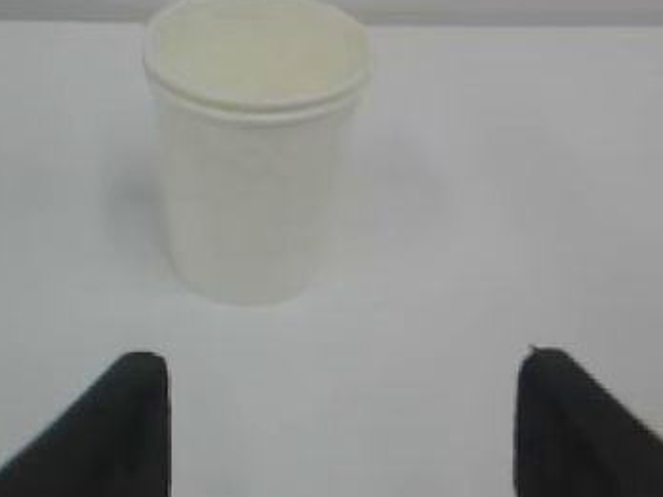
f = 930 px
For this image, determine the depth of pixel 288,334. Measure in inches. about 12.1 inches
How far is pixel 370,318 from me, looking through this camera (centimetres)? about 31.7 centimetres
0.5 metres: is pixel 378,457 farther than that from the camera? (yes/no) no
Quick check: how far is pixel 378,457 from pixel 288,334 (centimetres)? about 5.3 centimetres
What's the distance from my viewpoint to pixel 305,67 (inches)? about 11.8 inches
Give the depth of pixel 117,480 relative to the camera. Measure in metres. about 0.097 metres
